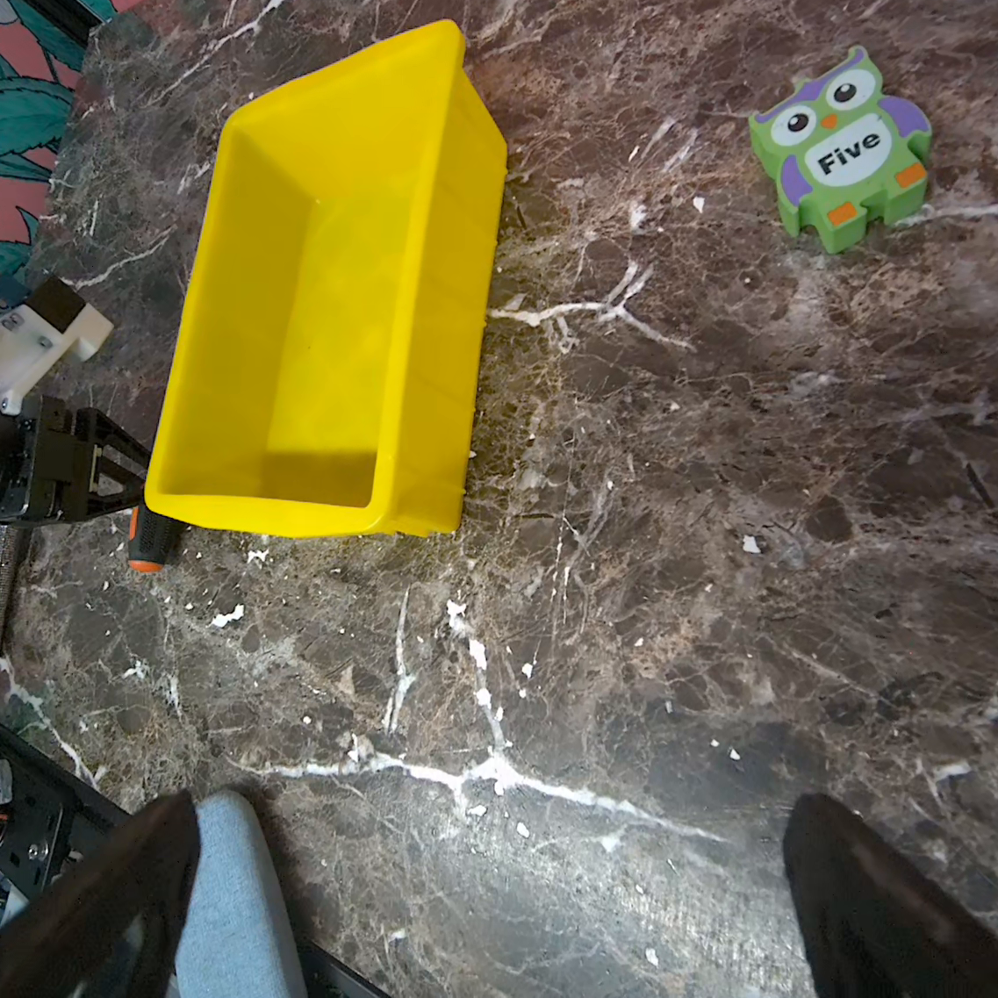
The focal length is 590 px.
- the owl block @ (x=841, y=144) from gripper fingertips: 27.5 cm.
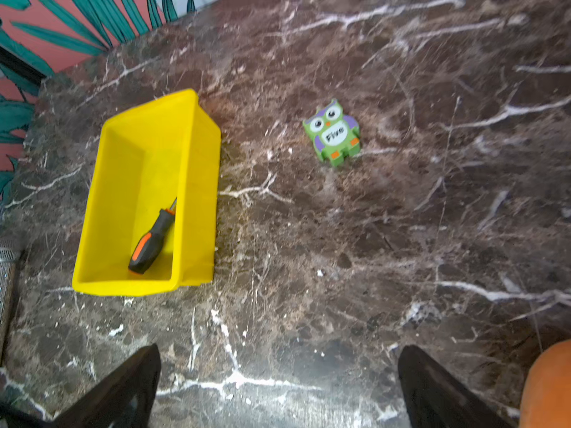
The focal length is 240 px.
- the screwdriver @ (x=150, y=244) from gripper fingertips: 30.0 cm.
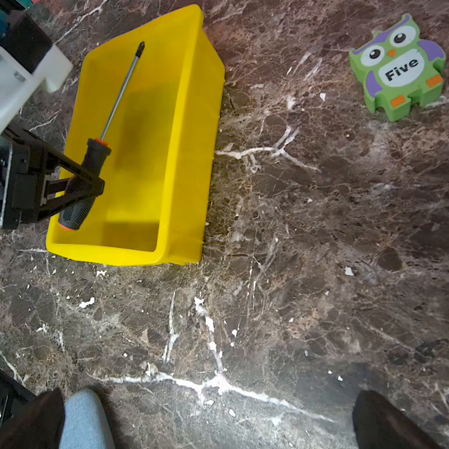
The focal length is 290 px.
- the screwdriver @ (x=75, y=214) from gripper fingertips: 26.6 cm.
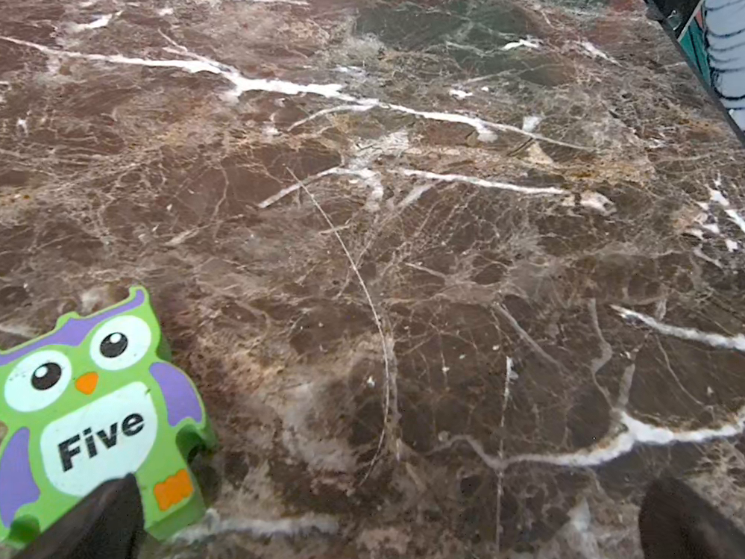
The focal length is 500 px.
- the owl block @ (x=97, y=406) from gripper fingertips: 9.6 cm.
